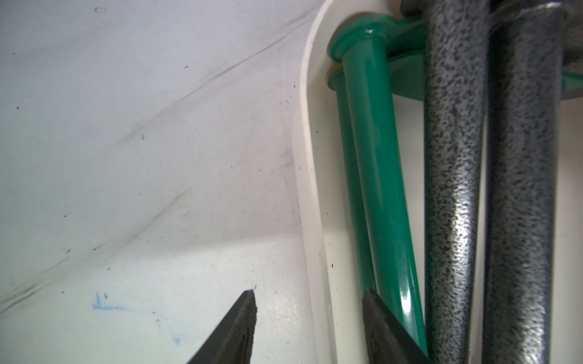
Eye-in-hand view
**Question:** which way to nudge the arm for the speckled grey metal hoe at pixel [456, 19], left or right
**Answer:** right

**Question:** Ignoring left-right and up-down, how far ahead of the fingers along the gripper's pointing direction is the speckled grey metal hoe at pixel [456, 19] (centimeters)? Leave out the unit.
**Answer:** 2.5

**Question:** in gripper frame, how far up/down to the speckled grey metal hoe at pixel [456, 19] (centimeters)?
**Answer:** 10.3 up

